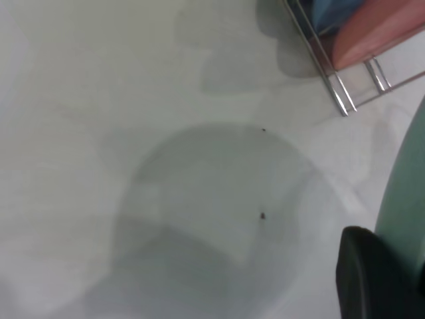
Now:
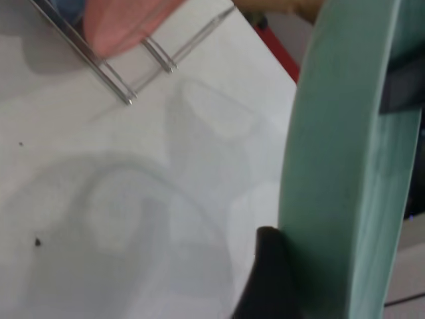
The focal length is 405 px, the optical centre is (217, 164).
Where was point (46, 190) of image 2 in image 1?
[273, 174]
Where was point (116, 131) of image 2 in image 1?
[331, 138]
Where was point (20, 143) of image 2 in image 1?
[263, 129]
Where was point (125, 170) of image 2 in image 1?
[332, 176]
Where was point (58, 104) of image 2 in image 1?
[293, 103]
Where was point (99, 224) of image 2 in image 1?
[306, 218]
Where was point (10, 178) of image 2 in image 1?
[252, 157]
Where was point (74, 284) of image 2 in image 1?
[281, 262]
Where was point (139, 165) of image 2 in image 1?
[344, 175]
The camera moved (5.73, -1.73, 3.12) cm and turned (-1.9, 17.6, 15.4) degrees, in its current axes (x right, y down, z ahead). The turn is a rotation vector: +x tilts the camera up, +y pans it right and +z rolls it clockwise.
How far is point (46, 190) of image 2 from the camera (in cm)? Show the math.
In image 1: (273, 174)
Lens distortion: small
Corrected for the turn = (273, 174) rotated by (1.9, -17.6, -15.4) degrees = (148, 162)
Parallax in x = 148 - 46 = 102 px
Pixels from centre = 148 - 217 = -69 px
Depth = (focal length * move right - pixels from centre * move ahead) / parallax = (405 * 5.73 - (-69) * 3.12) / 102 = (2320.65 - (-215.28)) / 102 = 2535.93 / 102 = 24.9 cm
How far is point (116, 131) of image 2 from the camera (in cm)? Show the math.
In image 1: (331, 138)
Lens distortion: small
Corrected for the turn = (331, 138) rotated by (1.9, -17.6, -15.4) degrees = (193, 114)
Parallax in x = 193 - 116 = 77 px
Pixels from centre = 193 - 217 = -24 px
Depth = (focal length * move right - pixels from centre * move ahead) / parallax = (405 * 5.73 - (-24) * 3.12) / 77 = (2320.65 - (-74.88)) / 77 = 2395.53 / 77 = 31.1 cm
